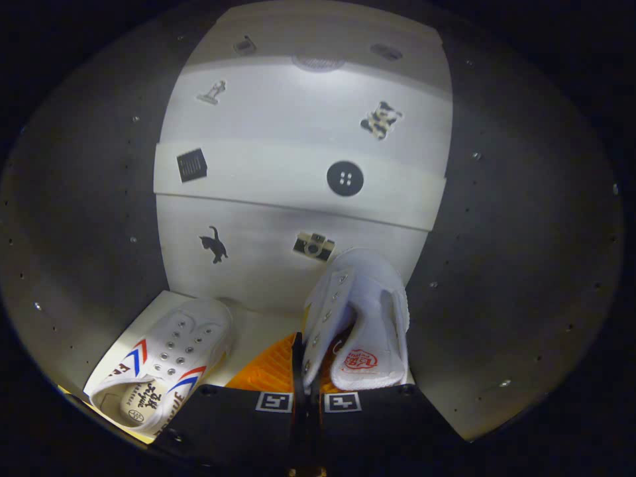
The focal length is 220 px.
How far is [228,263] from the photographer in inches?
9.81

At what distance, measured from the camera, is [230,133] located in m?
0.192

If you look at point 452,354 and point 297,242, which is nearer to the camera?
point 452,354

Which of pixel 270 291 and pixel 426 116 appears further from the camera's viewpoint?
pixel 270 291

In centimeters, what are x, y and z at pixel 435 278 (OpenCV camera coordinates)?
(13.2, 5.0, 21.3)

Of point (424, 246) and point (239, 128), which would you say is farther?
point (424, 246)

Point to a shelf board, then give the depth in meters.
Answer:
(272,179), 0.212 meters

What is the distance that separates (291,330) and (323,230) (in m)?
0.151

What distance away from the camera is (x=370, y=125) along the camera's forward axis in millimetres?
192

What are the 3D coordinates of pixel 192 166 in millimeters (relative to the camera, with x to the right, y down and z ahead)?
(-140, -95, 203)

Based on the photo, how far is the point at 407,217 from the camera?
0.228 metres

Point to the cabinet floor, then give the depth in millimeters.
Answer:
(262, 328), 246 millimeters

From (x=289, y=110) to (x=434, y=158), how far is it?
166 millimetres

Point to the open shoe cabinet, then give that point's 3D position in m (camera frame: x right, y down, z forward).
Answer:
[252,258], at (-0.076, 0.027, 0.246)

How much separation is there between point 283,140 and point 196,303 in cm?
23.8

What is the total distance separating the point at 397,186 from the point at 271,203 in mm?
134

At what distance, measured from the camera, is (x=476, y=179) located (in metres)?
0.160

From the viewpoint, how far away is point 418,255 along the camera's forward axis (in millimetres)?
248

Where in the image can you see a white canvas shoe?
[368,311]

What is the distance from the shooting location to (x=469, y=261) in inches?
6.56

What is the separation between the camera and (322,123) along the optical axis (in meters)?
0.191
